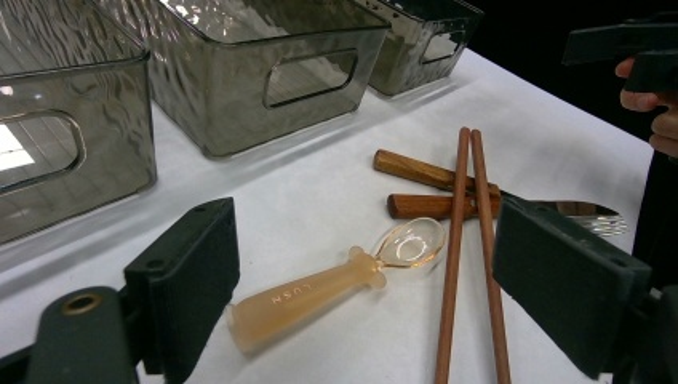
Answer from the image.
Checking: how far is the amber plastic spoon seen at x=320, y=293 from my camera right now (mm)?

About 166 mm

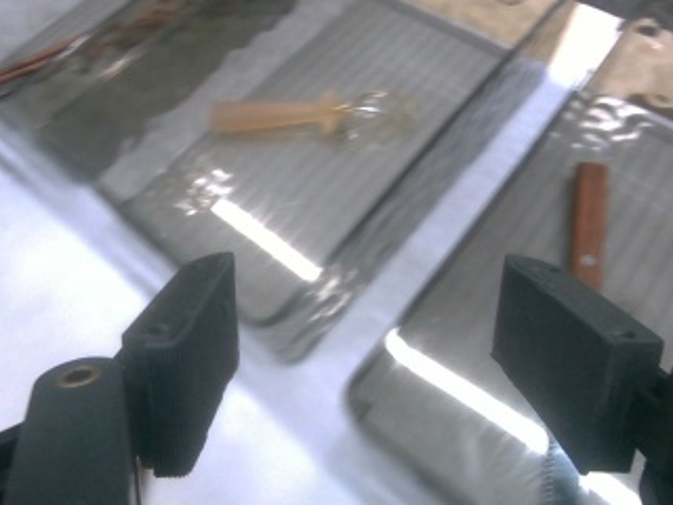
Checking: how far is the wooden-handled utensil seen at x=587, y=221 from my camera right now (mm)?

About 244 mm

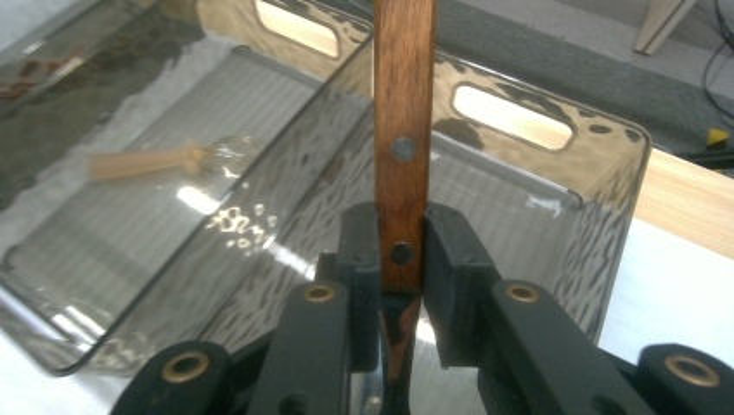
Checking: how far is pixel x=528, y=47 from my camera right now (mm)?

About 1404 mm

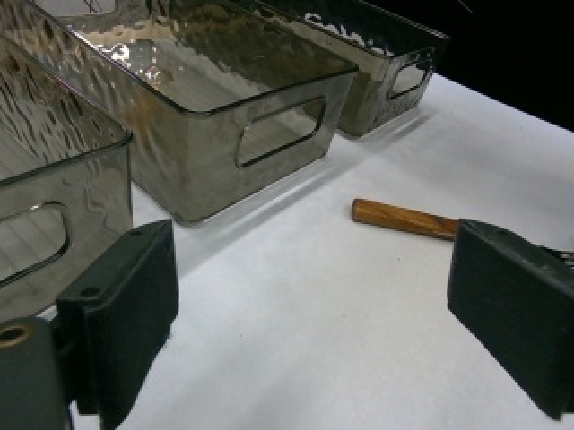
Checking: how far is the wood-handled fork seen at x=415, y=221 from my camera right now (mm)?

About 269 mm

